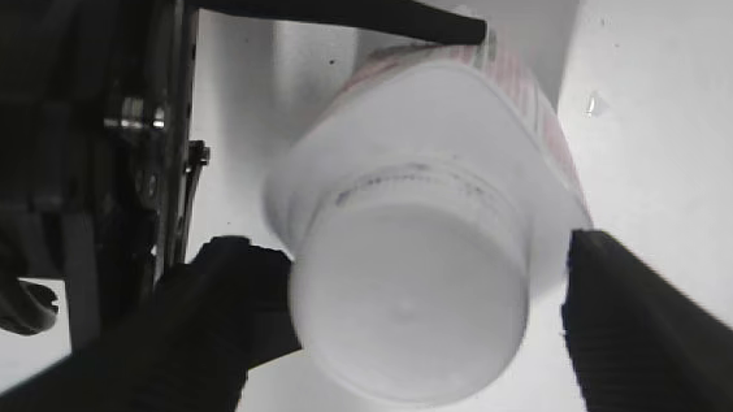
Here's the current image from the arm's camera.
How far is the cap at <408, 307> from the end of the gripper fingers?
Roughly 16 millimetres.
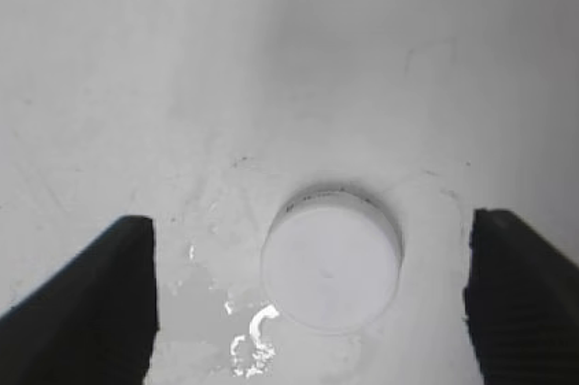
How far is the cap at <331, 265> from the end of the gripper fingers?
Roughly 59 millimetres.
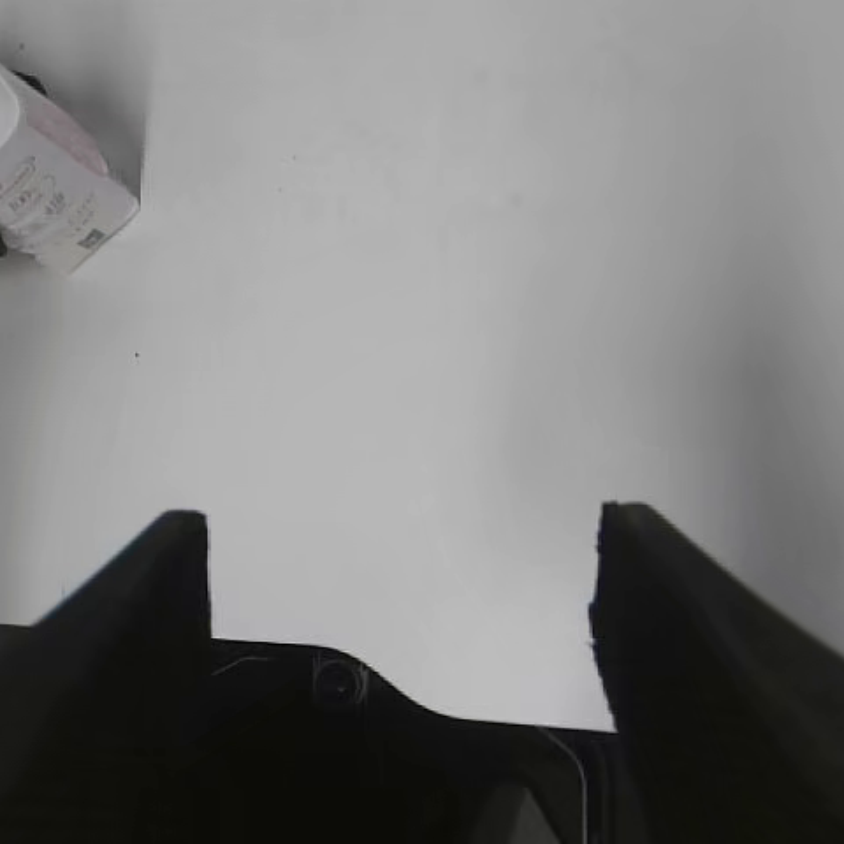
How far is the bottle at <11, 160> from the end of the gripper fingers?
Roughly 285 millimetres.
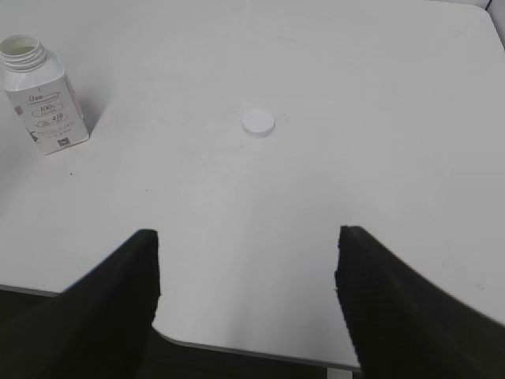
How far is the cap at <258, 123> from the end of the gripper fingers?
Roughly 353 millimetres.
